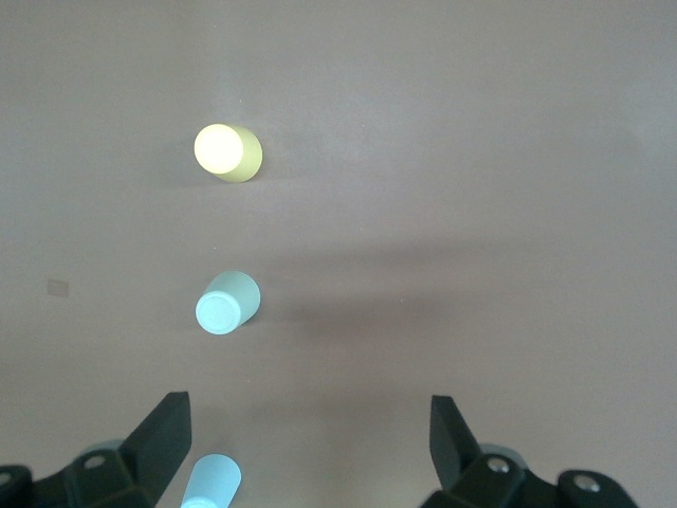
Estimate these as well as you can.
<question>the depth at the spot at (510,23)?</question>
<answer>approximately 53 cm</answer>
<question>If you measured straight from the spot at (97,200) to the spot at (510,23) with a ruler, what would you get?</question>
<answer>approximately 60 cm</answer>
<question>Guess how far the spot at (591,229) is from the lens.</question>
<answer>approximately 57 cm</answer>
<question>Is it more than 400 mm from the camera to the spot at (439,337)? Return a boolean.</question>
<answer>true</answer>
